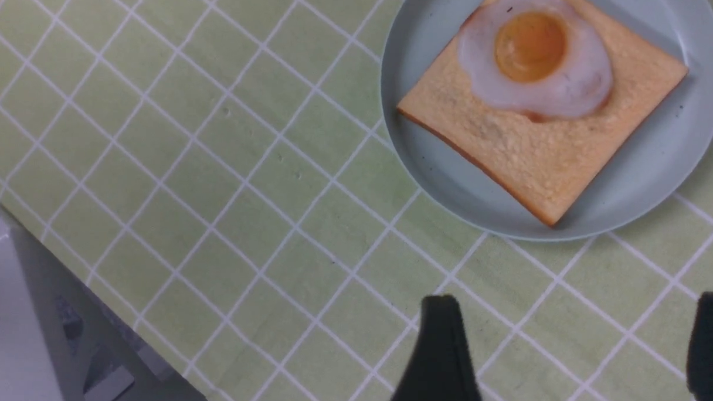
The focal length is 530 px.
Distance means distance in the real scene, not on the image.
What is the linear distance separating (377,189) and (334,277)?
0.206ft

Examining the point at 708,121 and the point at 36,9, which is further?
the point at 36,9

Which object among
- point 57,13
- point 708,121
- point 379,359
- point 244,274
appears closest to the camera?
point 708,121

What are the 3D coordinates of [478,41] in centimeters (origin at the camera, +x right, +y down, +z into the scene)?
(7.0, -9.1, 30.5)

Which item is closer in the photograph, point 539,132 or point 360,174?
point 539,132

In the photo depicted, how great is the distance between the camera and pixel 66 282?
453mm

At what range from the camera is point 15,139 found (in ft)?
1.307

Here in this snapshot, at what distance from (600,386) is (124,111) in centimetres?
35.6

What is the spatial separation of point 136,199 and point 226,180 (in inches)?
2.67

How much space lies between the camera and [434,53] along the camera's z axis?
33.3 cm

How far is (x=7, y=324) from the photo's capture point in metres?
0.418

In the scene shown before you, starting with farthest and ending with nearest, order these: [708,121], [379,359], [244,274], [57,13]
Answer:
[57,13] > [244,274] > [379,359] > [708,121]

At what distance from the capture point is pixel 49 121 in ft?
1.289

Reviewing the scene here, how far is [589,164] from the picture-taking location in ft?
0.960

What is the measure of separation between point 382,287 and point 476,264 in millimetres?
60

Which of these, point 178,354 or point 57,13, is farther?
point 57,13

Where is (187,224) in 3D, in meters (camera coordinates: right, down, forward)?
(-0.115, 0.016, 0.365)

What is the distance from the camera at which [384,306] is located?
332mm

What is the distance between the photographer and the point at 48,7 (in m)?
0.399

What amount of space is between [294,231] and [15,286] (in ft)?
0.763

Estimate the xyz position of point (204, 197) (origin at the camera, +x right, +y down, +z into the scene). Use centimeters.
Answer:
(-10.3, -0.2, 36.3)

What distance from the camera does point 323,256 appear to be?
34.2 centimetres

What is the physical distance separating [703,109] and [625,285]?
105 mm
